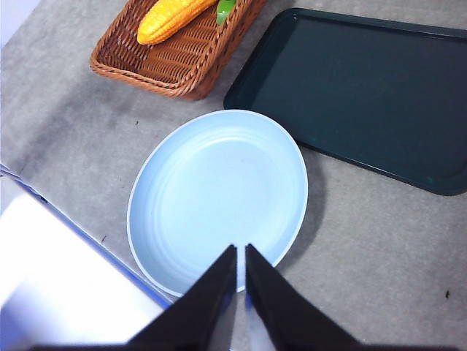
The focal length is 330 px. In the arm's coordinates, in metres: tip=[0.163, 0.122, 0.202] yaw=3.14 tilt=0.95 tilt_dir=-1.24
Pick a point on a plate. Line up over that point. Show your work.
Plate: pixel (219, 193)
Spot straight below the gripper: (331, 310)
Gap right in the picture ≈ -0.102 m
Gap up in the picture ≈ 0.120 m
Picture right, in the arm's axes = (cos(yaw), sin(yaw)) = (cos(3.14), sin(3.14)) = (-1.000, 0.002)
Picture up, in the arm's axes = (-sin(yaw), cos(yaw)) = (-0.002, -1.000)
Move = gap right × picture right + gap up × picture up = -0.102 × (-1.000, 0.002) + 0.120 × (-0.002, -1.000) = (0.102, -0.120) m
Target = tip + move = (0.163, 0.122) + (0.102, -0.120) = (0.265, 0.002) m
Distance to move = √(0.102² + (-0.120)²) = 0.157 m
Lined up before moving (within 0.02 m)? 0.157 ≥ 0.02, so no
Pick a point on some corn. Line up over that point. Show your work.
Corn: pixel (175, 16)
Spot straight below the gripper: (331, 310)
Gap right in the picture ≈ -0.151 m
Gap up in the picture ≈ 0.370 m
Picture right, in the arm's axes = (cos(yaw), sin(yaw)) = (cos(3.14), sin(3.14)) = (-1.000, 0.002)
Picture up, in the arm's axes = (-sin(yaw), cos(yaw)) = (-0.002, -1.000)
Move = gap right × picture right + gap up × picture up = -0.151 × (-1.000, 0.002) + 0.370 × (-0.002, -1.000) = (0.150, -0.370) m
Target = tip + move = (0.163, 0.122) + (0.150, -0.370) = (0.313, -0.248) m
Distance to move = √(0.150² + (-0.370)²) = 0.399 m
Lined up before moving (within 0.02 m)? 0.399 ≥ 0.02, so no
